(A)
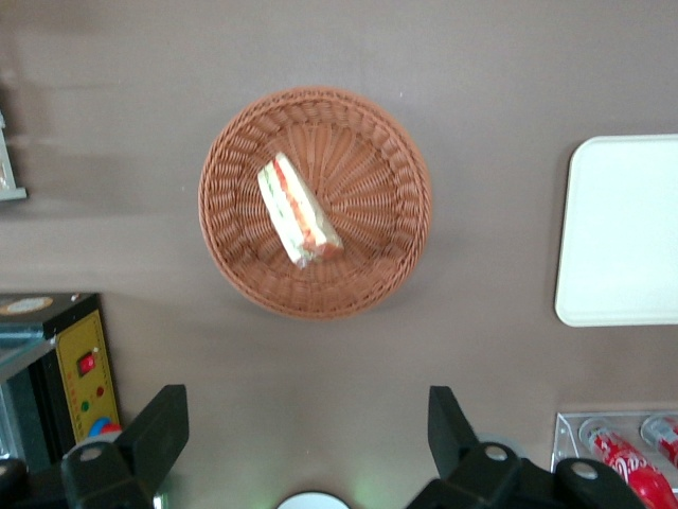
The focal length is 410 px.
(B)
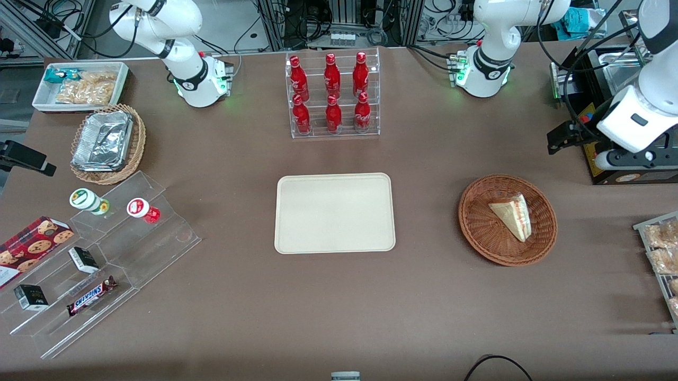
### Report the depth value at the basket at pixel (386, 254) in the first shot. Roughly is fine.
Maybe 0.56 m.

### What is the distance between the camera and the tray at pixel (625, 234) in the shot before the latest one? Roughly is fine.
That's 0.57 m.

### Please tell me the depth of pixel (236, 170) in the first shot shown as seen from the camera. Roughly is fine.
Roughly 0.54 m.

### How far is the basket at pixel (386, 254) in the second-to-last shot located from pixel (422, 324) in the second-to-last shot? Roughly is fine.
Straight line: 0.13 m.

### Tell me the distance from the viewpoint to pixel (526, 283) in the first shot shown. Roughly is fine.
0.60 m or so.

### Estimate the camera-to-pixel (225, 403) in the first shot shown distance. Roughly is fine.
Roughly 0.65 m.

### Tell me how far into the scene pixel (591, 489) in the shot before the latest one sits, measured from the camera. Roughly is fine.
The depth is 0.09 m.

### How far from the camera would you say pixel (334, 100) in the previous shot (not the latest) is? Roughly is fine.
0.48 m, roughly.

